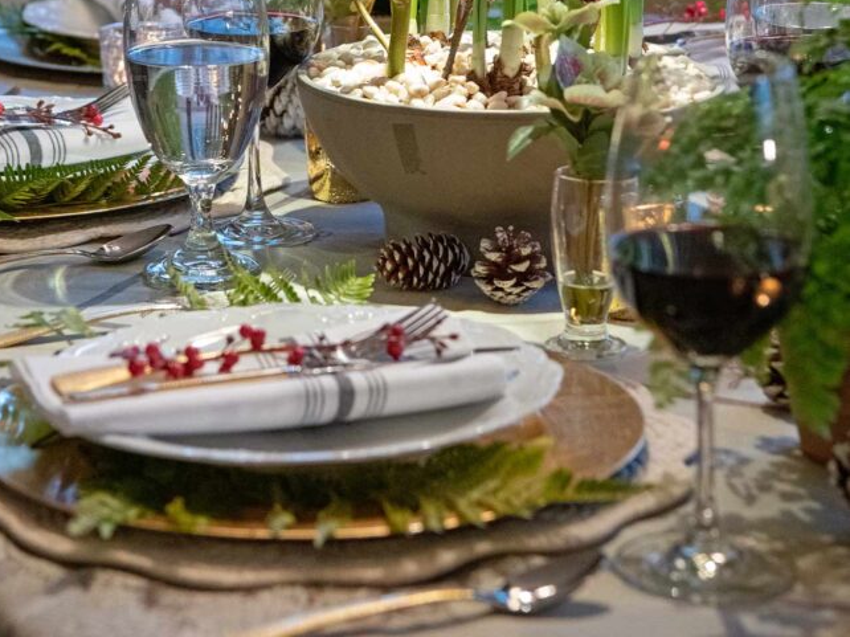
Question: Measure the straight-line distance from the folded white napkin at (266,396) to the wine glass at (708,280).
Answer: About 0.22 m

Question: Depth of the wine glass at (708,280) from the viewer?
Answer: About 1.22 m

Question: Quick one: depth of the gold charger plate at (569,427)?
Answer: About 1.34 m

Question: The folded white napkin at (266,396) is how far from the camera?
Answer: About 1.29 m

Question: Say the depth of the white dinner plate at (351,433).
Answer: About 1.30 m

Question: camera to the spot at (781,245) distance pls
Answer: About 1.23 m

Question: How far does the camera sit from the spot at (0,293)?
Answer: About 1.64 m

